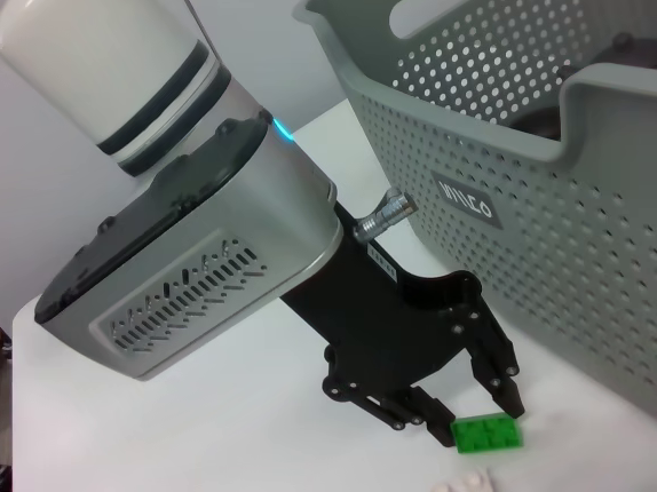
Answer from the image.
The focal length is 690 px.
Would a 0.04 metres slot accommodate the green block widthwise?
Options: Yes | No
Yes
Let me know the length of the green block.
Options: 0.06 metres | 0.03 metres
0.03 metres
